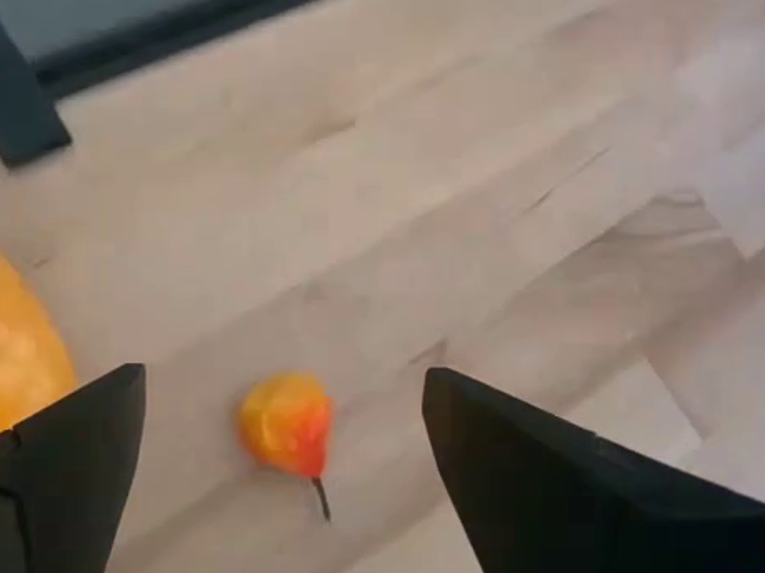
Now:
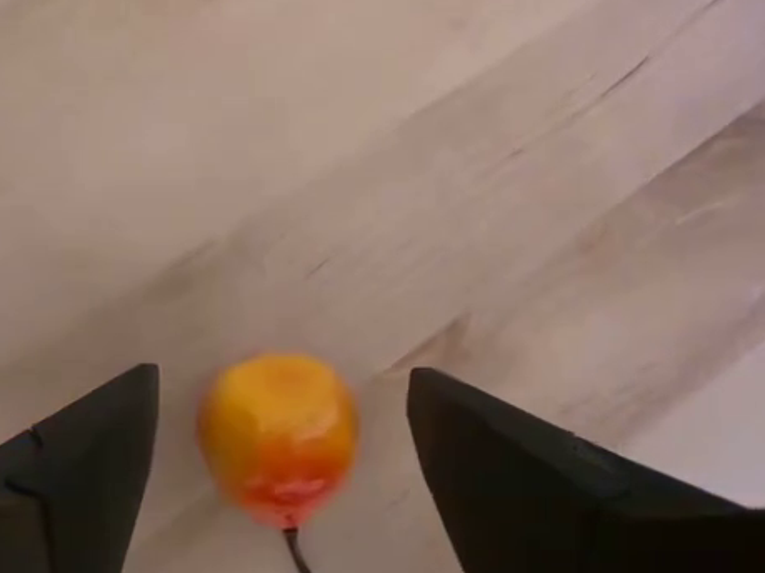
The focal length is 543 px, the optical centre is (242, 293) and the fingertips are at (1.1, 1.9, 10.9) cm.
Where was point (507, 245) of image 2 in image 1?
[472, 296]
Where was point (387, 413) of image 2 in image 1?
[400, 396]
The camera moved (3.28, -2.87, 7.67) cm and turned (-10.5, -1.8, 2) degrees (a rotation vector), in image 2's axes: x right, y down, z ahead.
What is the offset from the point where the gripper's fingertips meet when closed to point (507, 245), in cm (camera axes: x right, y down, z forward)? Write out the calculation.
In image 1: (472, 296)
Lens distortion: small
Without the rotation = (472, 296) rotated by (10.5, 1.8, -2) degrees = (495, 186)
Disparity in y = 186 - 245 = -59 px
Pixels from centre = 186 - 293 = -107 px
Depth = (focal length · move down - pixels from centre · move ahead) / disparity = (543 · (-2.87) - (-107) · 7.67) / (-59) = (-1558.41 - (-820.69)) / (-59) = -737.72 / (-59) = 12.5 cm
Right of the camera = (x - centre x) · depth / focal length = (507 - 242) · 12.5 / 543 = 6.1 cm
Down from the camera = (y - centre y) · depth / focal length = (245 - 293) · 12.5 / 543 = -1.1 cm
From the fingertips = (right, down, depth) - fingertips = (6.1, -1.1, 12.5) - (1.1, 1.9, 10.9) = (5.0, -3.0, 1.6) cm
Between the fingers? no
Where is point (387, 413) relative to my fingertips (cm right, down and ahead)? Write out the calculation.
In image 1: (400, 396)
Lens distortion: small
Without the rotation = (400, 396) rotated by (10.5, 1.8, -2) degrees = (418, 290)
Disparity in y = 290 - 413 = -123 px
Pixels from centre = 290 - 293 = -3 px
Depth = (focal length · move down - pixels from centre · move ahead) / disparity = (543 · (-2.87) - (-3) · 7.67) / (-123) = (-1558.41 - (-23.01)) / (-123) = -1535.4 / (-123) = 12.5 cm
Right of the camera = (x - centre x) · depth / focal length = (387 - 242) · 12.5 / 543 = 3.3 cm
Down from the camera = (y - centre y) · depth / focal length = (413 - 293) · 12.5 / 543 = 2.8 cm
From the fingertips = (right, down, depth) - fingertips = (3.3, 2.8, 12.5) - (1.1, 1.9, 10.9) = (2.2, 0.9, 1.6) cm
Between the fingers? maybe
